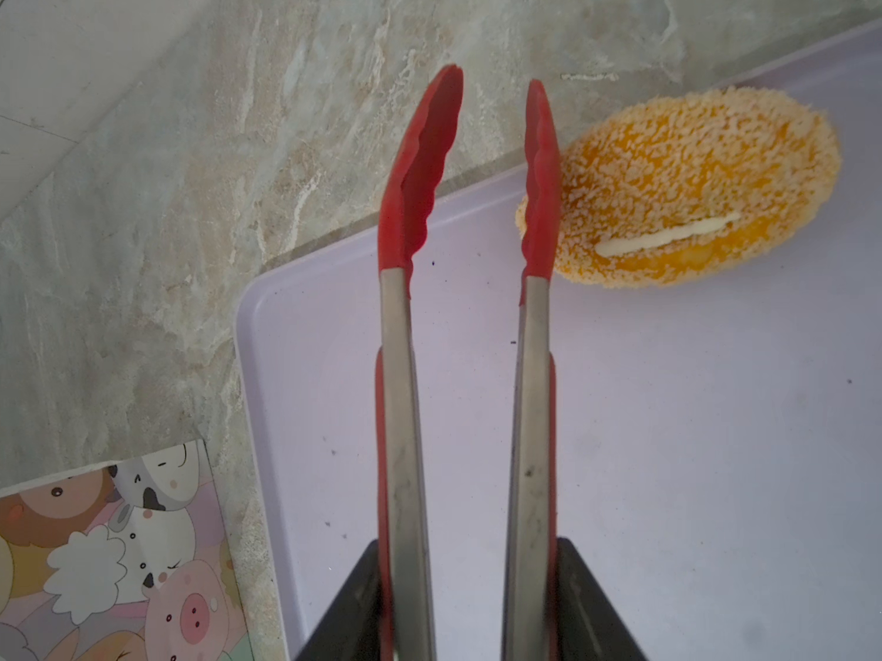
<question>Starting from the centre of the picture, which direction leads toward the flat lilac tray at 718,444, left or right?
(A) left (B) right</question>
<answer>B</answer>
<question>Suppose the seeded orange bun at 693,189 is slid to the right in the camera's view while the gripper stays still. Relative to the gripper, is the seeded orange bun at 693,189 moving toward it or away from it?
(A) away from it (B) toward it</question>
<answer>A</answer>
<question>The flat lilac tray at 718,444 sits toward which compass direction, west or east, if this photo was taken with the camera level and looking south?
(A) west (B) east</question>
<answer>A</answer>
